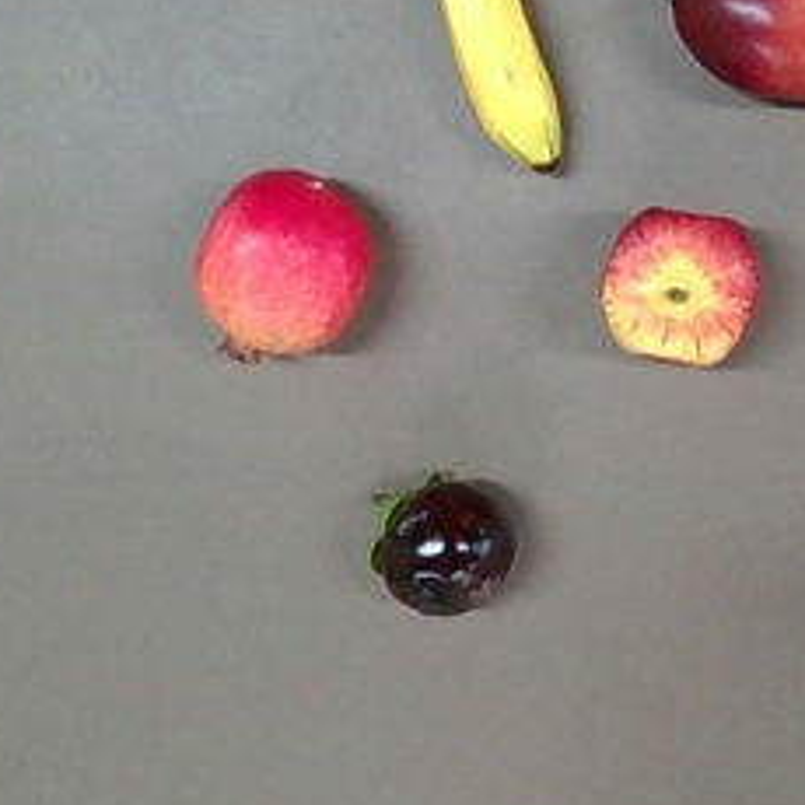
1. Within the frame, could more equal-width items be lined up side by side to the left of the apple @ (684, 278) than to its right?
yes
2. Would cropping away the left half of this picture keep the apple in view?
yes
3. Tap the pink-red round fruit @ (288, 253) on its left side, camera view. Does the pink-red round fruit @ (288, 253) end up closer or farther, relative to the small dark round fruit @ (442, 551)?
closer
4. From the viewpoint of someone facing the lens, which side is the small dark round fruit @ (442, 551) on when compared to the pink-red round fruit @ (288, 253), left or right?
left
